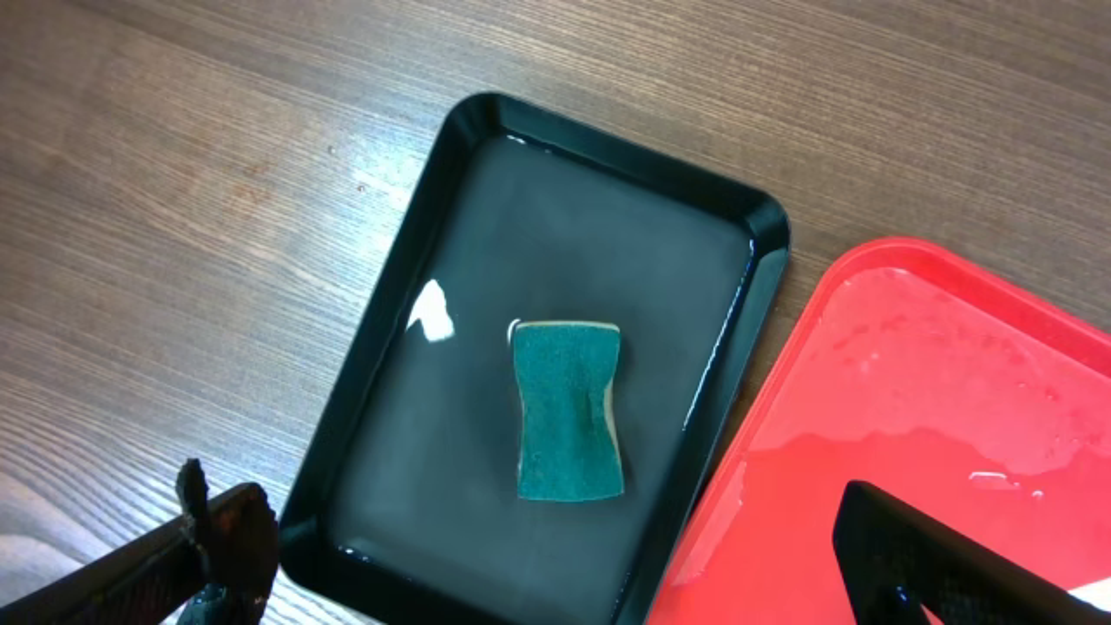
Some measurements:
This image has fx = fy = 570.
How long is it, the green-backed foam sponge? 89 millimeters
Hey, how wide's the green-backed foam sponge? 45 millimeters
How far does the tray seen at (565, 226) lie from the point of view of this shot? 321 millimeters
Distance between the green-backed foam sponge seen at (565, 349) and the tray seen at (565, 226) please 76 millimeters
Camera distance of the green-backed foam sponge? 285 millimeters
